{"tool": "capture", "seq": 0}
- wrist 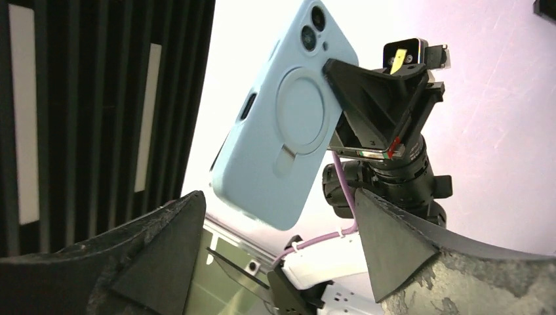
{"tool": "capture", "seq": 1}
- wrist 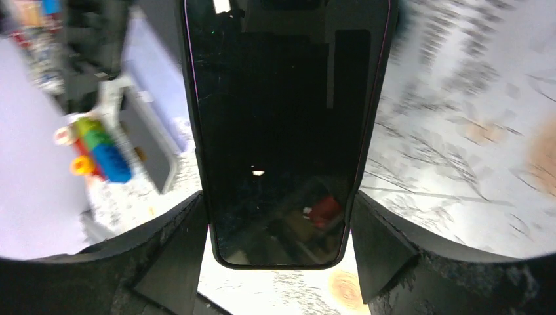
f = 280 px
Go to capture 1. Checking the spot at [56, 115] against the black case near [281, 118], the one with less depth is the black case near [281, 118].
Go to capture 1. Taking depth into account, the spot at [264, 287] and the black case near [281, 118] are 0.237 m apart.
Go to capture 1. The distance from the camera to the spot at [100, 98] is 0.428 m.
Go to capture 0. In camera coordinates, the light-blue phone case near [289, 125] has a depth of 0.179 m.
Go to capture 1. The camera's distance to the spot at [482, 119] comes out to 0.145 m.
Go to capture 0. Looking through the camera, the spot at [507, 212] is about 0.596 m away.
